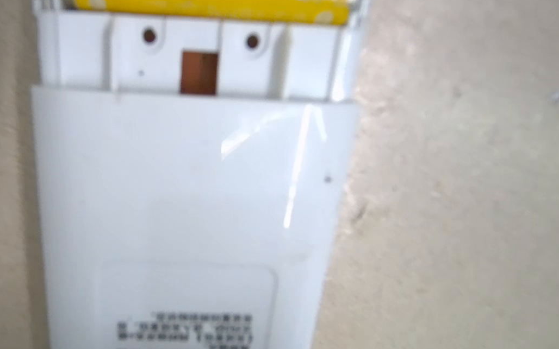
Query: How far is pixel (417,71) from me, looking through this camera?
Result: 7.9 cm
Query: How far away does pixel (471,251) sit from the point where this was shot?
Result: 9.7 cm
Query: Let me check the distance from pixel (390,134) to pixel (356,293).
Result: 3.5 cm
Query: From the camera, how far is pixel (390,134)?
Result: 8.2 cm
Query: Is pixel (356,293) further back in the scene than pixel (5,151)? Write 1 for yes and 0 for no.
Result: 1
